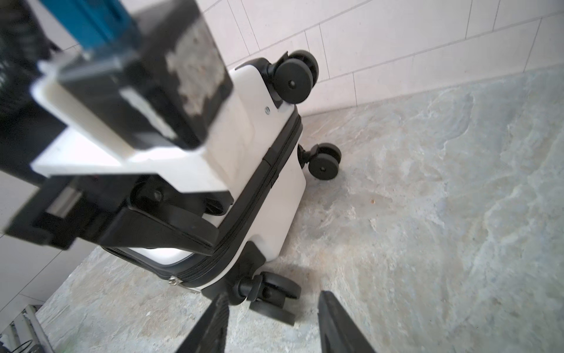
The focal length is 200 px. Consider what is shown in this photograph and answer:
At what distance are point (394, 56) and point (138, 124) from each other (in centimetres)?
56.8

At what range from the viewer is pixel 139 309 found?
378mm

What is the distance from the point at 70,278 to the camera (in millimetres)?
579

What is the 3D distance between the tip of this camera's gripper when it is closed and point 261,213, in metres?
0.173

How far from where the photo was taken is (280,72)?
0.250 metres

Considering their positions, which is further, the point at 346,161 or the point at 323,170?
the point at 346,161

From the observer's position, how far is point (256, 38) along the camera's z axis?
0.538 m

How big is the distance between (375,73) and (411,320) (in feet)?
1.617

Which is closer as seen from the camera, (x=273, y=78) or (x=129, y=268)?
(x=273, y=78)

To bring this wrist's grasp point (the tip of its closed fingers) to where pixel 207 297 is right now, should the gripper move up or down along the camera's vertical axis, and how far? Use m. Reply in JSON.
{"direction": "down", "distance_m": 0.079}

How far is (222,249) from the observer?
0.208 meters

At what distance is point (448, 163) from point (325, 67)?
1.193 feet

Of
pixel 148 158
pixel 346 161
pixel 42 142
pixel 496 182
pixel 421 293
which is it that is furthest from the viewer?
pixel 346 161

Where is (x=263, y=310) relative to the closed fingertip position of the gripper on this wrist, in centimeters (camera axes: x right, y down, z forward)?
(-1.3, 8.7, 13.9)

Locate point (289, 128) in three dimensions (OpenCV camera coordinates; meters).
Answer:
(0.023, -0.079, 0.293)

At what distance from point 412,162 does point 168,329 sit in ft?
1.581

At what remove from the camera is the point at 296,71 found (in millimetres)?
244

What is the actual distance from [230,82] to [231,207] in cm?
14.7

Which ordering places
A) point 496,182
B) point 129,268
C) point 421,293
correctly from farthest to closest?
point 129,268
point 496,182
point 421,293

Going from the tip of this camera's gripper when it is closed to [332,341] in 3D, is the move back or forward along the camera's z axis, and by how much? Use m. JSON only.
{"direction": "back", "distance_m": 0.021}

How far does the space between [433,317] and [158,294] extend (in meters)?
0.437

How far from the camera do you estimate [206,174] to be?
7.7cm

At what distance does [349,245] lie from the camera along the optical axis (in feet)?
0.944

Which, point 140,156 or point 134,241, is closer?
point 140,156

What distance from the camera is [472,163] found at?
291 millimetres

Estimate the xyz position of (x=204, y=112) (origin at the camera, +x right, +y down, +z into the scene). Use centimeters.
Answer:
(-2.6, -2.5, 7.2)

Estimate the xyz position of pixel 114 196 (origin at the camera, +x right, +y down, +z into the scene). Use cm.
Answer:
(-9.0, 0.6, 11.1)
